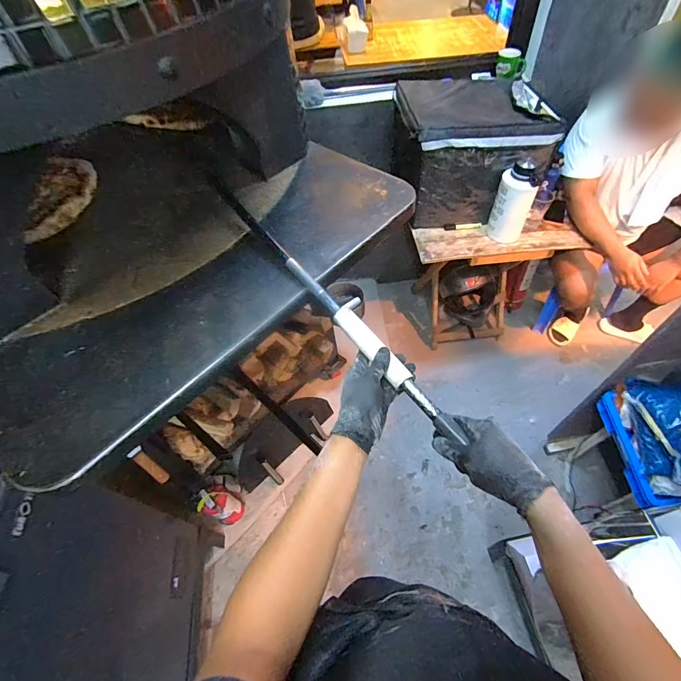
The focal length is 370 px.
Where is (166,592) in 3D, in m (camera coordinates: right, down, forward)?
(-0.472, 0.690, 1.040)

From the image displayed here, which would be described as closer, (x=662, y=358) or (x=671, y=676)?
(x=671, y=676)

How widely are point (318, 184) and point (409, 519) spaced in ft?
4.183

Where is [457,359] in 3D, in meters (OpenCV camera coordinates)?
(0.604, 0.100, 1.877)

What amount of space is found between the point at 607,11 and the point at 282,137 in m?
1.396

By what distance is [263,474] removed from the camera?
152.5cm

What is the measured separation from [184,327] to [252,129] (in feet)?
1.431

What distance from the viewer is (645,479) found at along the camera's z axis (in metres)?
1.002

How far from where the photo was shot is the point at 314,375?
1.600 m

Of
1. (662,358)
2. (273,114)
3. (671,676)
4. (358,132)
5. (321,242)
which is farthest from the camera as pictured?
(358,132)

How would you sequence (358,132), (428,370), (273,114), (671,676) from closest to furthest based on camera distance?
(671,676) < (273,114) < (358,132) < (428,370)

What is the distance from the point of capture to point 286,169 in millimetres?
872

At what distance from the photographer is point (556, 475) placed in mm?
1530

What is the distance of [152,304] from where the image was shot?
0.659 metres

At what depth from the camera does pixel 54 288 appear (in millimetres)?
682

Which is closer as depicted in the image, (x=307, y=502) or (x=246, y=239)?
(x=307, y=502)

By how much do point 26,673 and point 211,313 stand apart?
2.204 ft

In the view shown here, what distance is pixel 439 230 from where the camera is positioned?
139.7 centimetres

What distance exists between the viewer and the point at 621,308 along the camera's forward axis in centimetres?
180.8

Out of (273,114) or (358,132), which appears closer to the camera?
(273,114)

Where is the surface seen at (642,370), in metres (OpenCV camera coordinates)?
(0.912, 0.091, 1.060)

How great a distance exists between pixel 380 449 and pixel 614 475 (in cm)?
99.4

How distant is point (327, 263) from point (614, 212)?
1.357 m
